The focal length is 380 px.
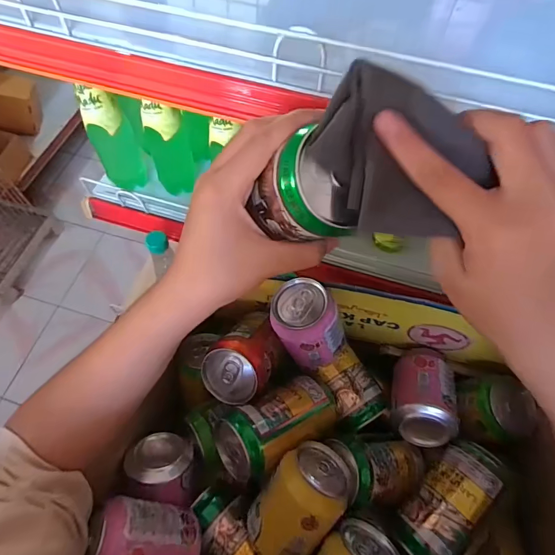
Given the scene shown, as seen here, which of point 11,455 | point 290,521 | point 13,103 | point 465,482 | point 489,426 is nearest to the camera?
point 11,455

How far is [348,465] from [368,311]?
15.6 cm

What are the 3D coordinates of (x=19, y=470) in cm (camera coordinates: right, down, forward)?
(-18.3, 13.7, 26.9)

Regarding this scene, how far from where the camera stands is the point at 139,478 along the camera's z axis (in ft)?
1.14

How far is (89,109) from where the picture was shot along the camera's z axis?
0.45 meters

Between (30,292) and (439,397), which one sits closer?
(439,397)

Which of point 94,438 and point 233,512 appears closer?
point 94,438

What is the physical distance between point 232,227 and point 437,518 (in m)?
0.31

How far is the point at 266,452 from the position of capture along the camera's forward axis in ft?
1.10

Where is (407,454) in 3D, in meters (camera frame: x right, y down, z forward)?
(0.132, 0.179, 0.382)

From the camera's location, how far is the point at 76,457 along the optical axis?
0.954 ft

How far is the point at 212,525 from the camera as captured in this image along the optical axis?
1.114 ft

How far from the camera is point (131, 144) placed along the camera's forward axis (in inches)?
21.10

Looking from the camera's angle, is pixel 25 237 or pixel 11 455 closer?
pixel 11 455

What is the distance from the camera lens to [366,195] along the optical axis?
0.20 metres

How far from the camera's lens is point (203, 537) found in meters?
0.34

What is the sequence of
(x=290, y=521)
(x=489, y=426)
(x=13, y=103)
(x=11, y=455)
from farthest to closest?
(x=13, y=103), (x=489, y=426), (x=290, y=521), (x=11, y=455)

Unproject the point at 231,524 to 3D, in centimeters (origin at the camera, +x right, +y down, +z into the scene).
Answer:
(-4.2, 22.4, 34.2)

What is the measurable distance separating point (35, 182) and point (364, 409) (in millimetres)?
1338

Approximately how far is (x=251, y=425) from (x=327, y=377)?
0.353 feet

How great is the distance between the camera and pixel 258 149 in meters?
0.22

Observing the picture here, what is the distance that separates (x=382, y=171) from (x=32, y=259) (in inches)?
54.58

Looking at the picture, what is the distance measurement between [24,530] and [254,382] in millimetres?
192
